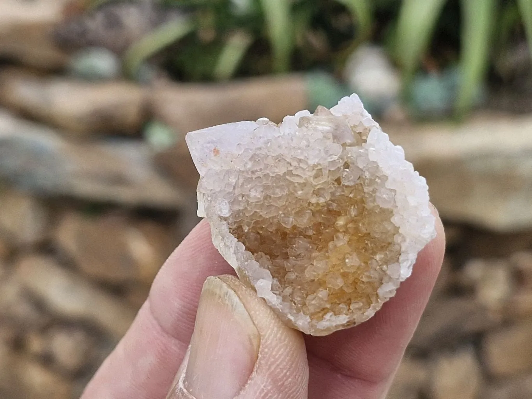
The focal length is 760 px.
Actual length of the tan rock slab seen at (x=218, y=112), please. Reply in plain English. The longest visible dimension of the tan rock slab seen at (x=218, y=112) is 177 mm.
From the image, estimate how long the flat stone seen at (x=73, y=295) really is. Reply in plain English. In real life, the flat stone seen at (x=73, y=295) is about 152 mm long.
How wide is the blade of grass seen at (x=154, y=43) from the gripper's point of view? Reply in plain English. The width across the blade of grass seen at (x=154, y=43) works out to 24 mm.
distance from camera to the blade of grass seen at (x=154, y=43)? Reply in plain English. From the lens, the blade of grass seen at (x=154, y=43) is about 876 mm away.
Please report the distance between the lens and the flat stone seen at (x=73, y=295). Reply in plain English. Along the camera's viewing axis, the flat stone seen at (x=73, y=295) is 910 mm out.
